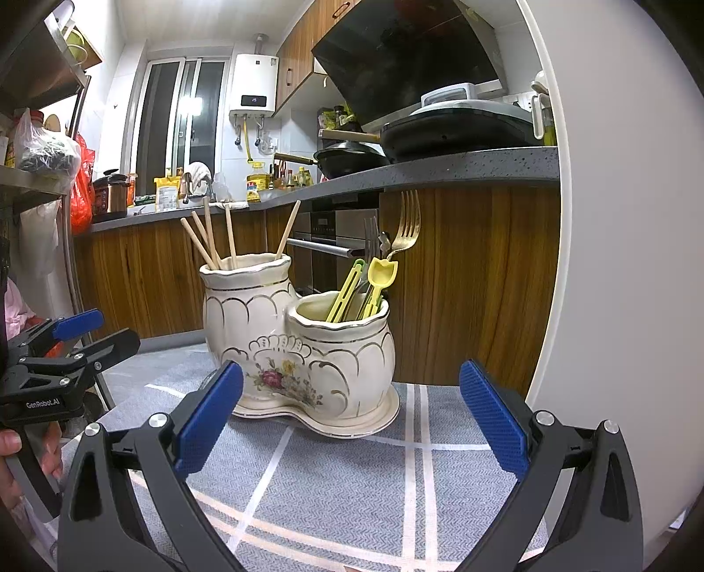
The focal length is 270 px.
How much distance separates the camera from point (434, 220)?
0.46m

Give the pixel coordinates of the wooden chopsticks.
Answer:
[211, 237]

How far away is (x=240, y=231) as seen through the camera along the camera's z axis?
142.3 centimetres

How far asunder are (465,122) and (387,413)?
1.333 feet

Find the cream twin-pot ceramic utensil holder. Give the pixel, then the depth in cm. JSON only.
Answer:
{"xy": [299, 343], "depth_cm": 19.5}

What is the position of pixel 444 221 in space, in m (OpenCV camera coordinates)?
(0.164, -0.116, 0.436)

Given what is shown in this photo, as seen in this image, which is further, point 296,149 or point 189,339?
point 296,149

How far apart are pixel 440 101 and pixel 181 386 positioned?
25.80 inches

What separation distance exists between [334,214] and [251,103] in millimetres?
1548

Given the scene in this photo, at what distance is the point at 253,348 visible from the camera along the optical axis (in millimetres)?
199

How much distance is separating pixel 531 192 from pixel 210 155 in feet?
7.19

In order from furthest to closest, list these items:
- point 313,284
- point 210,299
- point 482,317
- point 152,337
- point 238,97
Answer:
point 238,97, point 152,337, point 313,284, point 482,317, point 210,299

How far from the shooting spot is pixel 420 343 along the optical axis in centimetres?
53.0

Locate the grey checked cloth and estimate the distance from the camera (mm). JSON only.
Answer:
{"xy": [352, 484], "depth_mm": 168}

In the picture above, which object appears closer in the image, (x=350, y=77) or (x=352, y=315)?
(x=352, y=315)

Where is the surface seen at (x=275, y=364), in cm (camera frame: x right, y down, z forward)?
(-5.8, 6.0, 20.3)

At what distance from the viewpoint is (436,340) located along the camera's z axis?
49.1cm

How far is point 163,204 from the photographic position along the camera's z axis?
1507 millimetres

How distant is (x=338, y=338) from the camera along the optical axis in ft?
0.60

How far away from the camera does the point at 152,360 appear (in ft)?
3.94
